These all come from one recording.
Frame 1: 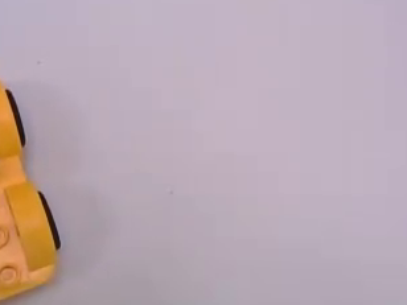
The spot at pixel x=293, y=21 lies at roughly 312 mm from the camera.
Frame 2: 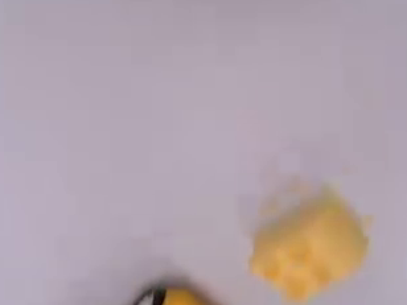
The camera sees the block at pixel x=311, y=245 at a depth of 239 mm.
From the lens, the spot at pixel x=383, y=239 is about 255 mm away.
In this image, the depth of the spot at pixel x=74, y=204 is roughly 264 mm.
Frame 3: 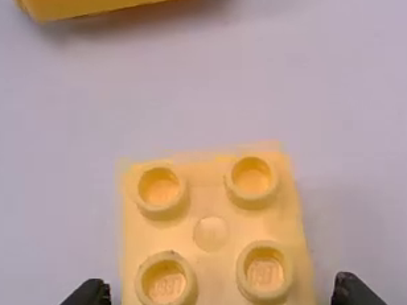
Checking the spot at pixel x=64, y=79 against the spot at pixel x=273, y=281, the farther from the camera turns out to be the spot at pixel x=64, y=79.
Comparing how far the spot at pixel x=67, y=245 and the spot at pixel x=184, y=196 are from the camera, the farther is the spot at pixel x=67, y=245.
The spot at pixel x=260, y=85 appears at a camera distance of 126 mm.
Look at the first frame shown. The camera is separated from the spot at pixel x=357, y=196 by 293 mm.
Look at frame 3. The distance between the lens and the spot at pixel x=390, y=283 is 104 mm.
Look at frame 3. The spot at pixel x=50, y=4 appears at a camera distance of 120 mm.
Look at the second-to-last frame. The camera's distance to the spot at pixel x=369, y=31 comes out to 204 mm.
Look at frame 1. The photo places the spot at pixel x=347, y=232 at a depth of 285 mm.
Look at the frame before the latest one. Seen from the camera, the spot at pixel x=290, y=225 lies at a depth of 247 mm.
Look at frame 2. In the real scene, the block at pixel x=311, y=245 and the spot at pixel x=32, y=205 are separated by 140 mm, point to point.
